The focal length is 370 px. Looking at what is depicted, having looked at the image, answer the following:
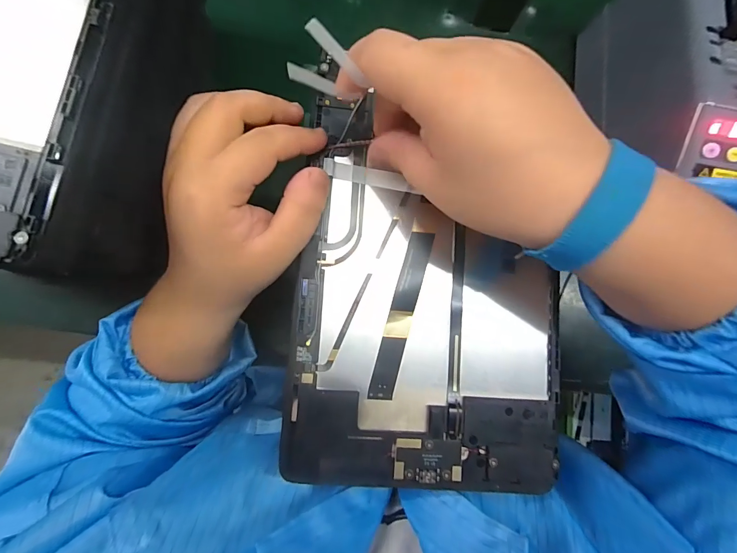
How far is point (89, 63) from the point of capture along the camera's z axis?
15.0 cm

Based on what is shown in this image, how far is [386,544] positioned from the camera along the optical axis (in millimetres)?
206

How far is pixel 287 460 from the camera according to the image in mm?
188

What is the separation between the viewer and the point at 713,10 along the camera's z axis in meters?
0.248

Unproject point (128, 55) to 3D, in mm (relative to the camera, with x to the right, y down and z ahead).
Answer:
(-108, -100, 167)

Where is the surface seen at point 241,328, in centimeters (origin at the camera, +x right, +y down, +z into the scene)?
(-10.2, 4.1, 29.7)

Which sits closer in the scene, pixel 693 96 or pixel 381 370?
pixel 381 370

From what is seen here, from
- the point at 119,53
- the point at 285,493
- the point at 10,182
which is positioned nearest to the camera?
the point at 10,182

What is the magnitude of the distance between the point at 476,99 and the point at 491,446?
170 mm

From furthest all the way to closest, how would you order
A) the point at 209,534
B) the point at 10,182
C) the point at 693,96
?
1. the point at 693,96
2. the point at 209,534
3. the point at 10,182

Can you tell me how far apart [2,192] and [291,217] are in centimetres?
10.8

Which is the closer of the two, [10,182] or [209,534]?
[10,182]

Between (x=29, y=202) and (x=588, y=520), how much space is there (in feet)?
1.032

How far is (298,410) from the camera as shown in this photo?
7.50 inches

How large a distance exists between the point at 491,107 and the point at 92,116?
0.526 ft

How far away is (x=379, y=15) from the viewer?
37.0 cm

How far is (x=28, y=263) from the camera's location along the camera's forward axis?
0.139 meters

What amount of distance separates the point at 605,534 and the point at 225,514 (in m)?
0.205

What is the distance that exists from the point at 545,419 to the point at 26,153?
26.5 cm

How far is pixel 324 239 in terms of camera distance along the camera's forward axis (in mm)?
202

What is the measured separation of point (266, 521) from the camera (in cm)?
20.1

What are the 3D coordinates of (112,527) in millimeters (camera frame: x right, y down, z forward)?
(-118, 116, 170)

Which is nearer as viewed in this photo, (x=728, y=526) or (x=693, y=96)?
(x=728, y=526)
